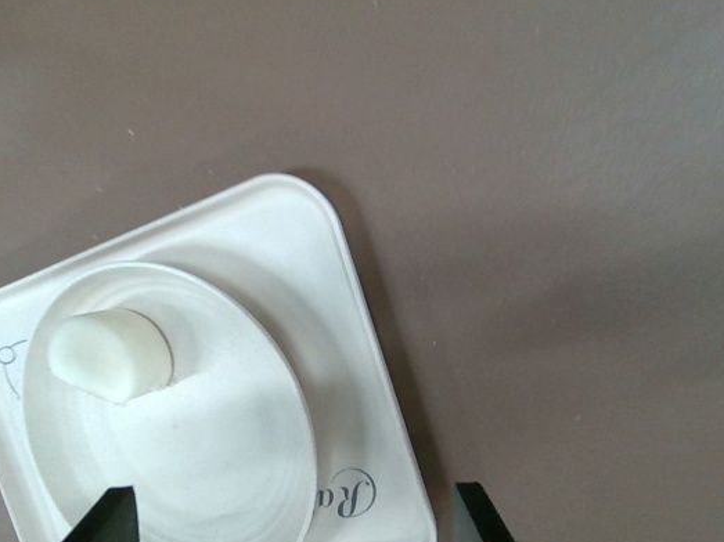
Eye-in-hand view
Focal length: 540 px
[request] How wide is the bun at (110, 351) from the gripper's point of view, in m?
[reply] Just about 0.065 m.
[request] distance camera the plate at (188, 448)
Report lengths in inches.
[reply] 12.7 in.
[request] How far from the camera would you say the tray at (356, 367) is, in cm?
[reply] Maybe 27.3 cm.
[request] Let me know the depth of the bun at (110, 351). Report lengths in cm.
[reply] Approximately 29.2 cm.
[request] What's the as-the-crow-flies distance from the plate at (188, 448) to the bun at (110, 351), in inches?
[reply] They're about 3.0 in apart.
